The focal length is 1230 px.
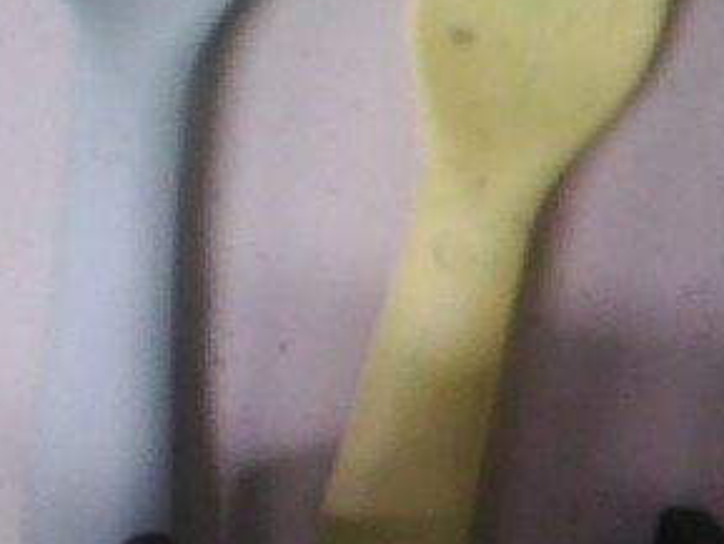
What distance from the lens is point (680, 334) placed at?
4.62 inches

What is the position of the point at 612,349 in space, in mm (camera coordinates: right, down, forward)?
(24, 8, 119)

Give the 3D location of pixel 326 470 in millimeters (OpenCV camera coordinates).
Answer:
(-3, 20, 124)

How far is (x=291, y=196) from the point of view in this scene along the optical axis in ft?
0.403

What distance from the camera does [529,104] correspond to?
11.3 cm

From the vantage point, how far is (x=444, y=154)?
115 millimetres

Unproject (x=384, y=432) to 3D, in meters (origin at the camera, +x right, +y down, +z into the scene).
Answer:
(0.002, 0.015, 0.116)

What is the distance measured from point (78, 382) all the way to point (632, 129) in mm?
60

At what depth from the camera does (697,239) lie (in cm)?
11.6

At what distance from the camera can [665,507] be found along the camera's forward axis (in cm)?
11.8

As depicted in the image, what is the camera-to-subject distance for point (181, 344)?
0.409 ft

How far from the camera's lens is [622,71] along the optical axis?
0.111 m

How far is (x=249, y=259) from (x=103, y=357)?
0.017 metres

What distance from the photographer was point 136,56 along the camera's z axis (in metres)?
0.121

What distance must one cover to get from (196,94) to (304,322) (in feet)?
0.082

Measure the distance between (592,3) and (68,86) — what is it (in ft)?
0.175

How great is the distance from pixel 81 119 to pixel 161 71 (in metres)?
0.011
